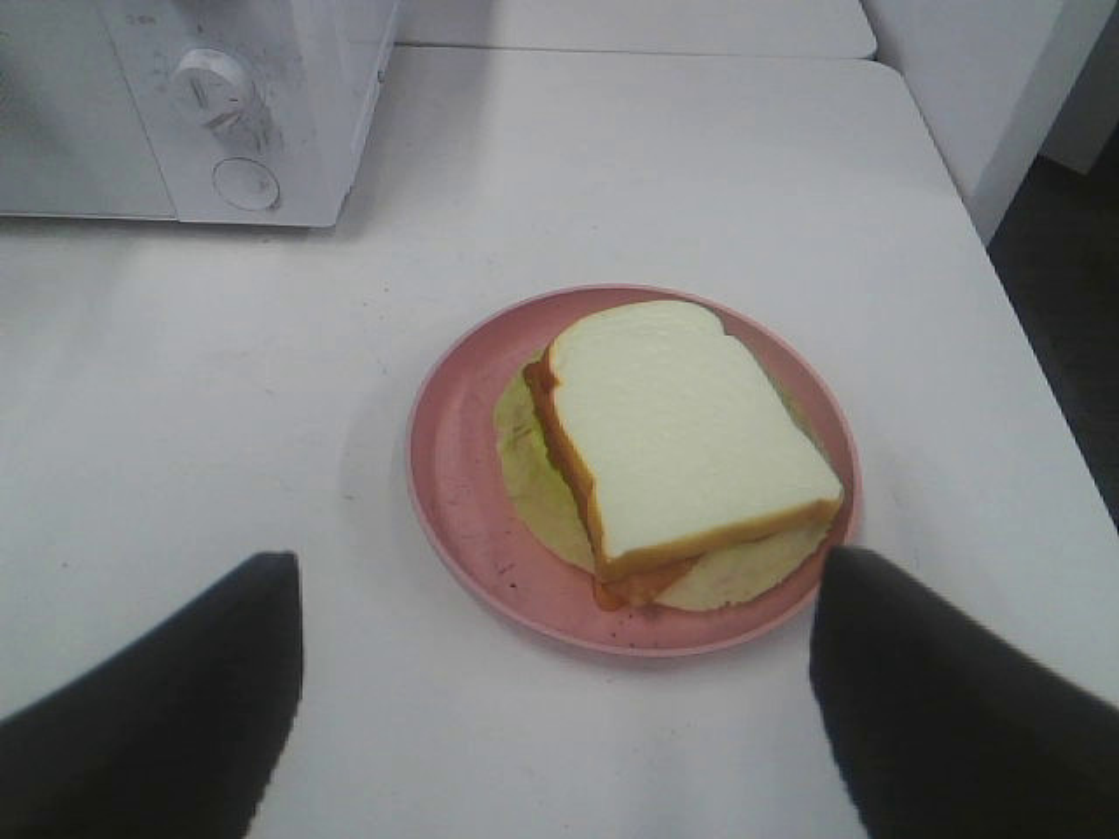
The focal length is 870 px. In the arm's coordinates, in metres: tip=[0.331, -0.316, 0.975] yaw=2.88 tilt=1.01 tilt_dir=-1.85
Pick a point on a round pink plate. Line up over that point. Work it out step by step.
Round pink plate: pixel (467, 516)
Spot straight below the gripper: below the image
Offset right in the image: about -0.029 m
Offset up in the image: about 0.147 m
Image right, in the arm's axes = (cos(yaw), sin(yaw)) = (cos(2.88), sin(2.88)) = (-0.966, 0.259)
Image up, in the arm's axes = (-sin(yaw), cos(yaw)) = (-0.259, -0.966)
Move = offset right * image right + offset up * image up = -0.029 * (-0.966, 0.259) + 0.147 * (-0.259, -0.966) = (-0.010, -0.150) m
Goal = tip + move = (0.331, -0.316) + (-0.010, -0.150) = (0.321, -0.466) m
Length of the move = sqrt((-0.010)^2 + (-0.150)^2) = 0.150 m
Lined up before the move (within 0.02 m)? 0.150 >= 0.02, so no
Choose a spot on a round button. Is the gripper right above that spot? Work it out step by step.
Round button: pixel (247, 184)
Spot straight below the gripper: below the image
Offset right in the image: about -0.161 m
Offset up in the image: about 0.341 m
Image right, in the arm's axes = (cos(yaw), sin(yaw)) = (cos(2.88), sin(2.88)) = (-0.966, 0.259)
Image up, in the arm's axes = (-sin(yaw), cos(yaw)) = (-0.259, -0.966)
Move = offset right * image right + offset up * image up = -0.161 * (-0.966, 0.259) + 0.341 * (-0.259, -0.966) = (0.067, -0.371) m
Goal = tip + move = (0.331, -0.316) + (0.067, -0.371) = (0.398, -0.687) m
Length of the move = sqrt(0.067^2 + (-0.371)^2) = 0.377 m
Lined up (within 0.02 m)? 0.377 >= 0.02, so no
